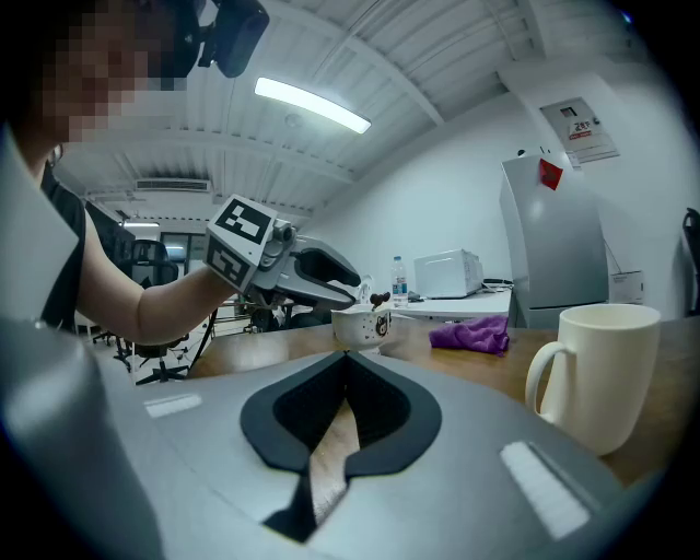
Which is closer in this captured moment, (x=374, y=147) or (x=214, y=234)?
(x=214, y=234)

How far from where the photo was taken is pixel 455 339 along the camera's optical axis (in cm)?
29.3

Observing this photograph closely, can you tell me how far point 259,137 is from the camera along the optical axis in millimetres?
1771

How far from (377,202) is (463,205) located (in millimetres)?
1277

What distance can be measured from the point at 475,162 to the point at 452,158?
28.4 centimetres

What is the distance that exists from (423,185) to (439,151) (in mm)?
467

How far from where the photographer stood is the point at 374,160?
2426 mm

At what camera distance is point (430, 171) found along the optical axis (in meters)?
1.648

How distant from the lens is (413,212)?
1872 mm

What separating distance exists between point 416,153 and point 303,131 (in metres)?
1.574

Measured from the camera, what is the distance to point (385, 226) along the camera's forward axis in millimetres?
2250

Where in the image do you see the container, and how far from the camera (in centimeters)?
[361,326], 29.9 centimeters

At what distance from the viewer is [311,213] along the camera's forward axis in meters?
4.101

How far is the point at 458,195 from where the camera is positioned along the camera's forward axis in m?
1.415

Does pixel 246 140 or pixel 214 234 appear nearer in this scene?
pixel 214 234

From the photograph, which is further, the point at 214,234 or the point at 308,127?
the point at 308,127

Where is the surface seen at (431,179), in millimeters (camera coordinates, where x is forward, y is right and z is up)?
(1646, 934, 1137)

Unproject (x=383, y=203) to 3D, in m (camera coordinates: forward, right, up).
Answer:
(2.281, 0.474, 1.082)
